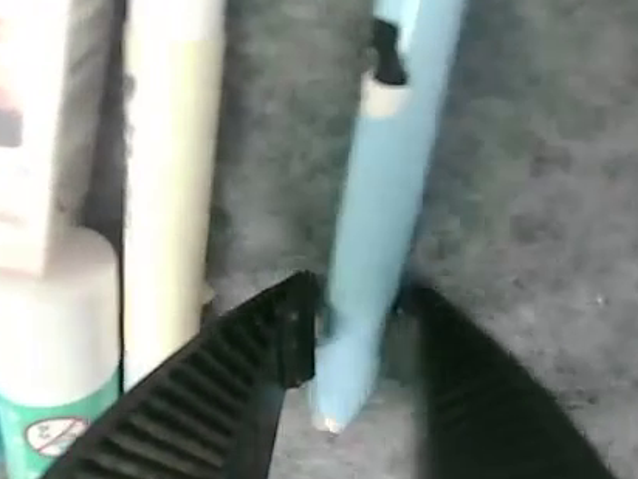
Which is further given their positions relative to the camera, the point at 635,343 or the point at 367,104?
the point at 635,343

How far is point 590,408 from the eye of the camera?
0.424 ft

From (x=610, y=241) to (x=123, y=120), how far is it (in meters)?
0.078

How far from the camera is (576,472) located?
8.6 centimetres

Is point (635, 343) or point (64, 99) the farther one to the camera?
point (635, 343)

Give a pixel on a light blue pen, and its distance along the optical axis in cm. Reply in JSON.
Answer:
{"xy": [408, 33], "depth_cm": 8.9}

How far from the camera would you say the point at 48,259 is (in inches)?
4.23

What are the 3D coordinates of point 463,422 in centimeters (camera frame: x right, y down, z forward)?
(2.0, 2.5, 9.6)

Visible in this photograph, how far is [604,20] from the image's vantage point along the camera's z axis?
0.287 feet

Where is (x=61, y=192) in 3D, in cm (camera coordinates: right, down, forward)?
(-3.7, -0.7, 10.3)

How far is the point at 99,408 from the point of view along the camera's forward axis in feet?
0.408

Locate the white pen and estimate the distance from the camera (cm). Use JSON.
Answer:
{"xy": [174, 112], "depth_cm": 9.6}

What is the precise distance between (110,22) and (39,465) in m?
0.079

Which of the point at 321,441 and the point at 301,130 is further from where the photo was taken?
the point at 321,441

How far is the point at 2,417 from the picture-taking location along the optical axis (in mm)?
126

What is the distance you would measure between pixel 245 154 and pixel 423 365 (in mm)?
42

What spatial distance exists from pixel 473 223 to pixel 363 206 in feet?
0.059

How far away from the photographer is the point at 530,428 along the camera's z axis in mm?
94

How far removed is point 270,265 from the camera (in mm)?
118
